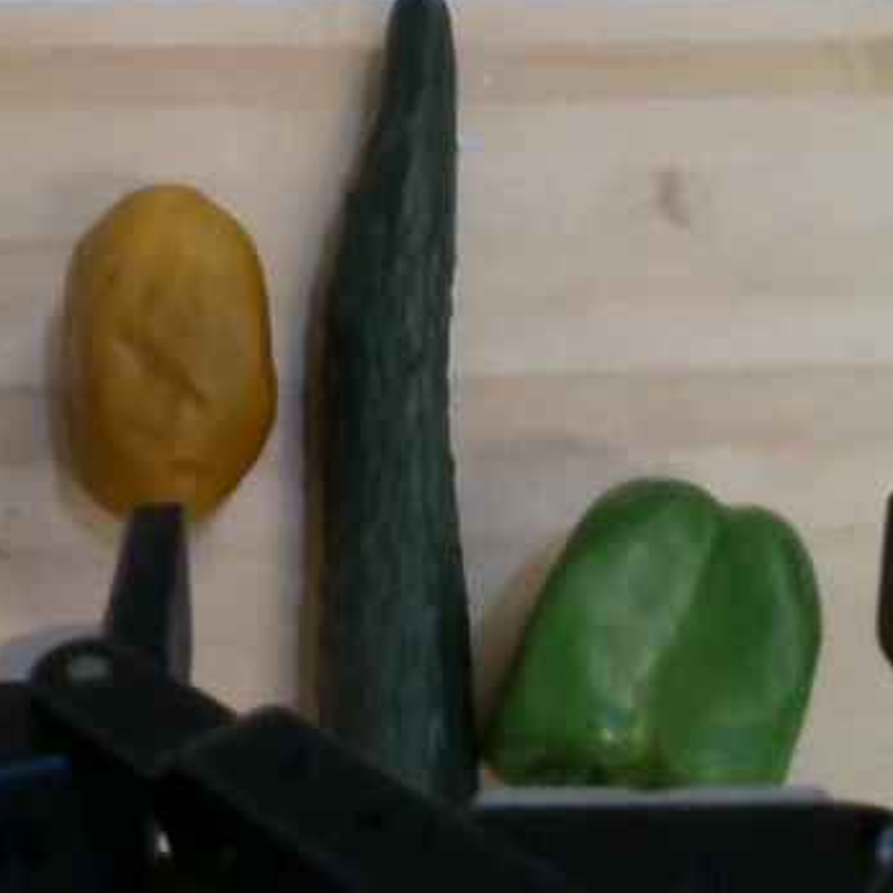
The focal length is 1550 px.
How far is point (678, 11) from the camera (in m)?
0.523
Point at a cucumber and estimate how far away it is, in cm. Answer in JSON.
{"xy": [395, 624], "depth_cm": 37.6}
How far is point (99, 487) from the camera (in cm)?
40.1
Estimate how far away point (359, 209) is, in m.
0.445
